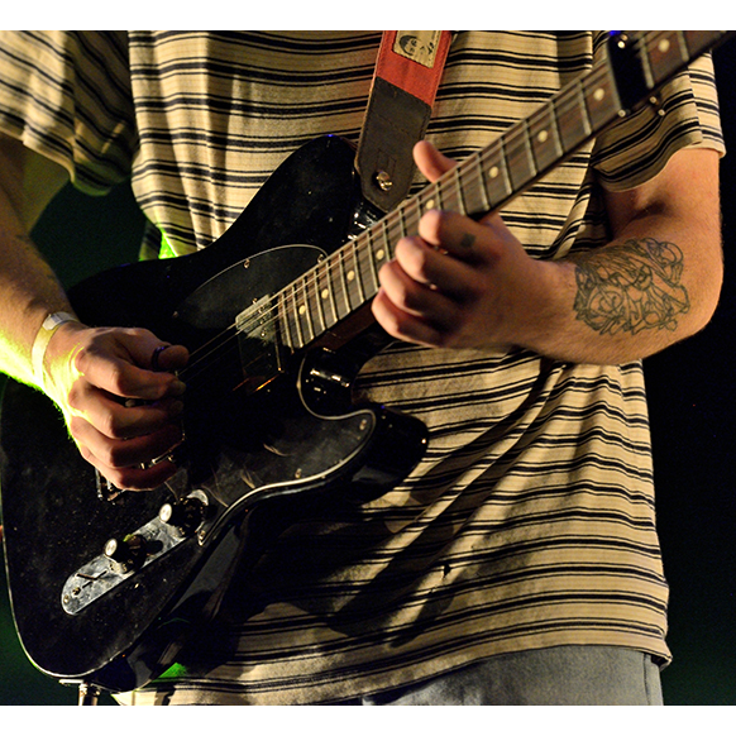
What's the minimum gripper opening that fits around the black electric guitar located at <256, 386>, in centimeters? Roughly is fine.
My estimate is 27 centimeters.
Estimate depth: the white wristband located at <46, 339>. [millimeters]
1070 millimeters.
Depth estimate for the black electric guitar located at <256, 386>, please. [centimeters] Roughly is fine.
I'd say 97 centimeters.
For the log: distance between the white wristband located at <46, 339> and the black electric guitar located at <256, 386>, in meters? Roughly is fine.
approx 0.22 meters
